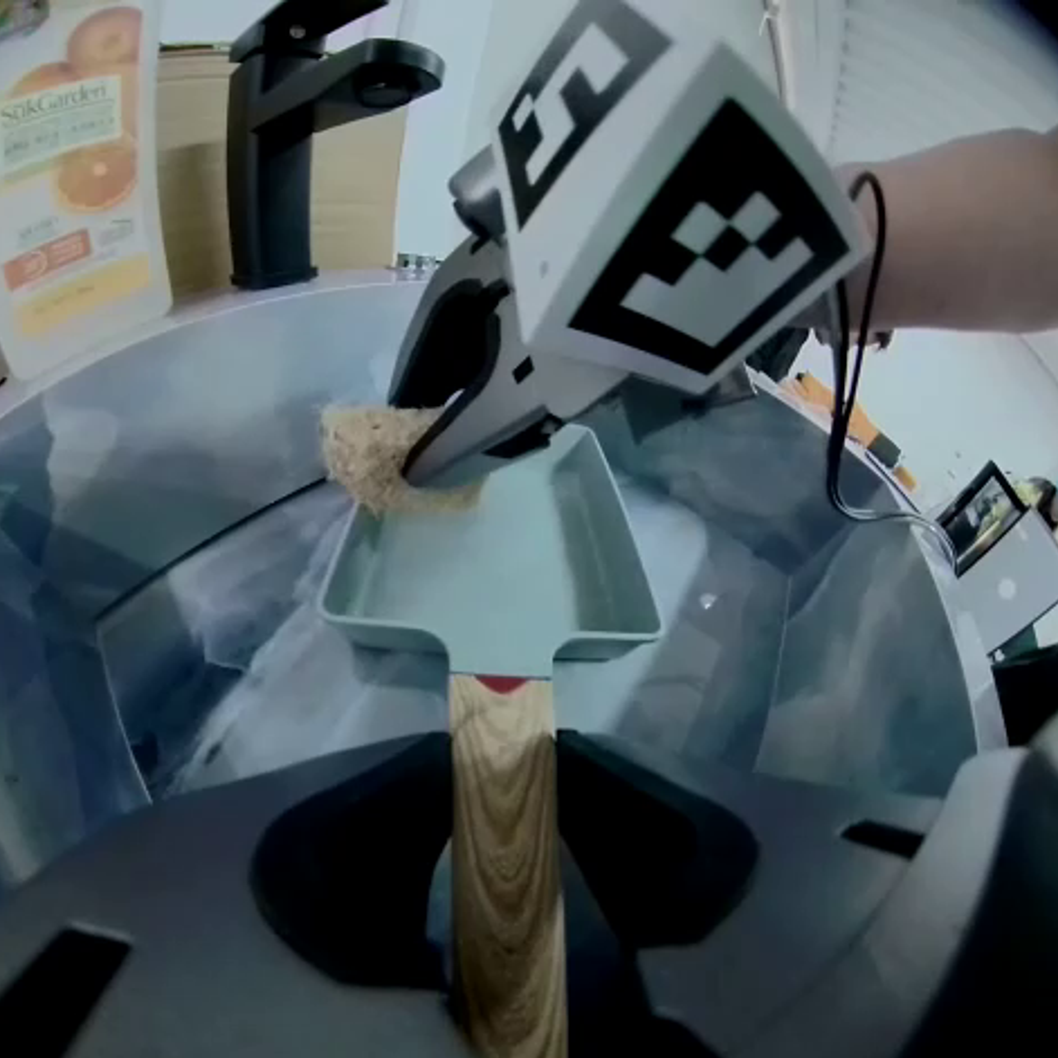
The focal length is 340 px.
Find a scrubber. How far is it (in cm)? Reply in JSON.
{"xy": [369, 452], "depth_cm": 15.3}
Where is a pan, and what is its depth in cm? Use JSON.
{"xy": [484, 573], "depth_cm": 20.7}
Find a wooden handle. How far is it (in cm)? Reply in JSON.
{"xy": [504, 843], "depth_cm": 8.5}
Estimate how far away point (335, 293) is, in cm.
15.4
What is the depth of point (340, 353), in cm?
18.4
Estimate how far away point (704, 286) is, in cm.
5.2
